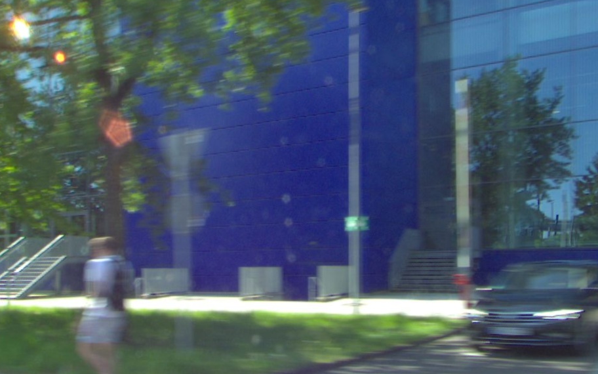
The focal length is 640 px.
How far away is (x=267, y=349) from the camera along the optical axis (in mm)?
11226

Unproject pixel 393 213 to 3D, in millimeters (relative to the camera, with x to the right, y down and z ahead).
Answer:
(4019, 1142, 28258)

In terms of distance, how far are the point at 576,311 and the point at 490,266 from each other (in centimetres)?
2026

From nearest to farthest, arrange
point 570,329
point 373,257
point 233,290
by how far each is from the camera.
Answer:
point 570,329 < point 373,257 < point 233,290

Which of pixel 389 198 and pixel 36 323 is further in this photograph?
pixel 389 198

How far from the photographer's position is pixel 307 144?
26.8 metres

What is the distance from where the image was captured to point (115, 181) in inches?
514

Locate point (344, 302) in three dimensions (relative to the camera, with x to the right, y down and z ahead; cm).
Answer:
(156, 388, 2237)

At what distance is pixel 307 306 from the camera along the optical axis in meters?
21.1

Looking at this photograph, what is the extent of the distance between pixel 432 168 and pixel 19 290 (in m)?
21.1

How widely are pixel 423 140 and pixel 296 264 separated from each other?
9.56 m

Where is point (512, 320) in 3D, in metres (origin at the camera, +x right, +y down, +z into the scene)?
(3.31, 2.02, 10.26)

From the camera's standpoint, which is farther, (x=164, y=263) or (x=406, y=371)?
(x=164, y=263)

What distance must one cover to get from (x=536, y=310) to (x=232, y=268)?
61.9ft

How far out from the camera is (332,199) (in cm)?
2606

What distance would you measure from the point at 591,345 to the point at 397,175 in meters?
17.4

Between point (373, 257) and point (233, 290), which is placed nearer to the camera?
point (373, 257)

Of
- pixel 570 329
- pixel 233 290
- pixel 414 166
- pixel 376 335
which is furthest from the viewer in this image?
pixel 414 166

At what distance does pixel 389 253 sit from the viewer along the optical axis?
1083 inches

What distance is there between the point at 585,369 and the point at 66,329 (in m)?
12.0

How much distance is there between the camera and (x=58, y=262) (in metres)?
29.4

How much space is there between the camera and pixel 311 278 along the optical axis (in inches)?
1029

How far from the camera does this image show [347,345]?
1041cm
